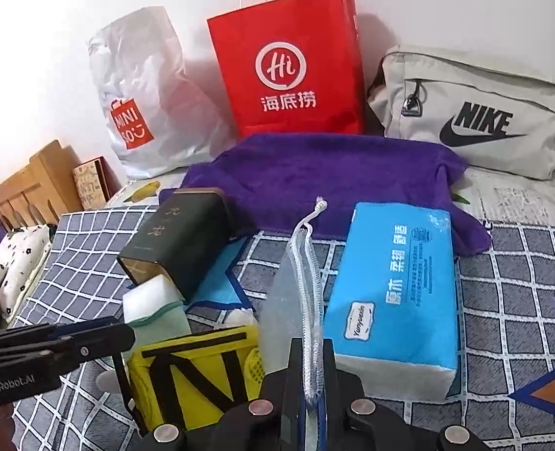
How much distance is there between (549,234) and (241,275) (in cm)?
34.9

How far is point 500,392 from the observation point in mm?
146

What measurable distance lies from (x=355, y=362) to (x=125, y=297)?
0.216 m

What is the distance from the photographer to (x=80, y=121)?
0.772 metres

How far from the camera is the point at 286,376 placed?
0.291 feet

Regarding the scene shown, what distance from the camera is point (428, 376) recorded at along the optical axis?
0.471ft

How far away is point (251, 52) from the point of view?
1.459 feet

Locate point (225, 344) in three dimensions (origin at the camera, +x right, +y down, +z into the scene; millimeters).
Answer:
(-36, 79, 189)

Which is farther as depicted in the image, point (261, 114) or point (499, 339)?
point (261, 114)

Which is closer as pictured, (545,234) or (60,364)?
(60,364)

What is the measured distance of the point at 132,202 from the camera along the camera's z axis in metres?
0.521

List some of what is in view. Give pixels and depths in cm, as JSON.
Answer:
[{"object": "blue tissue pack", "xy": [398, 299], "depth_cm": 17.5}, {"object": "yellow bag", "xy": [192, 378], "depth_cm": 17.7}, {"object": "white shopping bag", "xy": [143, 98], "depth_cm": 45.1}, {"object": "grey checked bedspread", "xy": [525, 289], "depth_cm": 20.7}, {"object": "grey pouch bag", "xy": [476, 112], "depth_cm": 35.2}, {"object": "purple towel", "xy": [329, 171], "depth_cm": 43.1}]

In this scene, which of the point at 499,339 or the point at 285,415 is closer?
the point at 285,415

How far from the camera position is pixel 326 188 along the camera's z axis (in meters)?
0.394

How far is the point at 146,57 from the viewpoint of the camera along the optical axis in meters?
0.422

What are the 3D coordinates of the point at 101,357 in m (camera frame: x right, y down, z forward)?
(-0.112, 0.075, 0.150)

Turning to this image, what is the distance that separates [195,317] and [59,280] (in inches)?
11.55

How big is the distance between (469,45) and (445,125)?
0.231 metres
